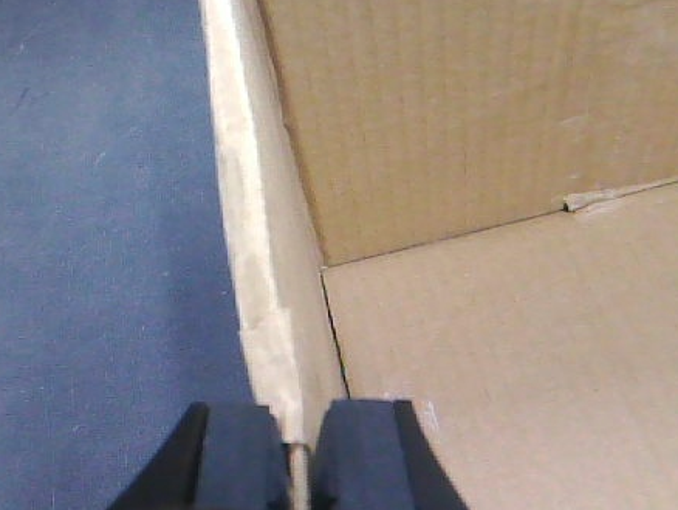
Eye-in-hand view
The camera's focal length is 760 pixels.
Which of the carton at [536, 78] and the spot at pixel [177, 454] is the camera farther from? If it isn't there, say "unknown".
The carton at [536, 78].

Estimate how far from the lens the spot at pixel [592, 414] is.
~30.4 cm.

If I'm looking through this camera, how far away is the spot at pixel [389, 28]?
~25.2 cm.

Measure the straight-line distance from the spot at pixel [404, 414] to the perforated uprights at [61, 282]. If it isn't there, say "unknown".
unknown

